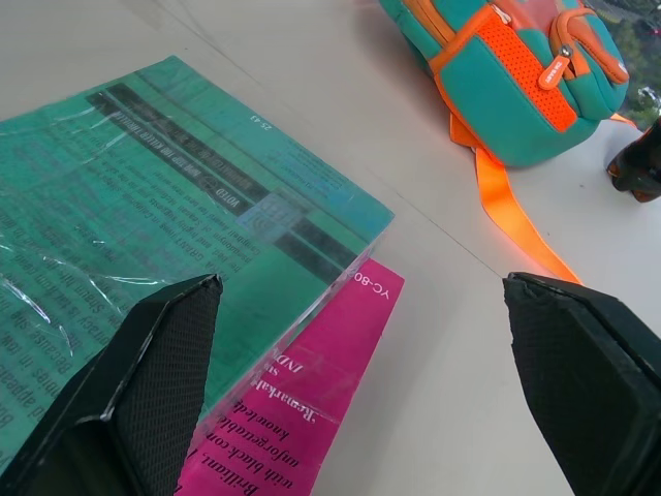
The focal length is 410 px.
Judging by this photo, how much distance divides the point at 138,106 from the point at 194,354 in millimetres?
162

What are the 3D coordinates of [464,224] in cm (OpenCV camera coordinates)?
(10.0, -1.7, 29.3)

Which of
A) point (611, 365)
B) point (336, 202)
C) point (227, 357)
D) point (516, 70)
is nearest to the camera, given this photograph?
point (611, 365)

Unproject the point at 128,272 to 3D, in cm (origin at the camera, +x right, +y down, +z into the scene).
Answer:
(-7.0, 0.9, 14.5)

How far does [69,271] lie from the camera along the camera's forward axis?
139 mm

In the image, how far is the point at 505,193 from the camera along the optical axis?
0.327m

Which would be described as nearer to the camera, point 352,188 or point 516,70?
point 352,188

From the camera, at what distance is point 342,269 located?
17.4 cm

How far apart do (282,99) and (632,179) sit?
0.331 meters

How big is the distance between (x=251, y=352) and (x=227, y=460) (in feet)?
0.119

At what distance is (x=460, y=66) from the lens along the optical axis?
12.05 inches

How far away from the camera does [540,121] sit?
0.987 feet

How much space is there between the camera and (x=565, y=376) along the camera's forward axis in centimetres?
7.3

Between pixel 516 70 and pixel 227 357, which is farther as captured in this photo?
pixel 516 70

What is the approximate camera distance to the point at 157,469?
0.066 meters

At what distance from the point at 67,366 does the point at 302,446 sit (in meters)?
0.081

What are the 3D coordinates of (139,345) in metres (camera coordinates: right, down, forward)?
(-0.030, 0.016, 0.065)

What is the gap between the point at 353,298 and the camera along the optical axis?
0.650 ft

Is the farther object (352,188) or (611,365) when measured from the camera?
(352,188)

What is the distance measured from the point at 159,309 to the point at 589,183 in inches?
16.70

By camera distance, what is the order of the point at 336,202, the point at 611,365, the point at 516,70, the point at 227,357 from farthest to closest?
the point at 516,70, the point at 336,202, the point at 227,357, the point at 611,365

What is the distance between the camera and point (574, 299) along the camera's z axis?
0.076 meters
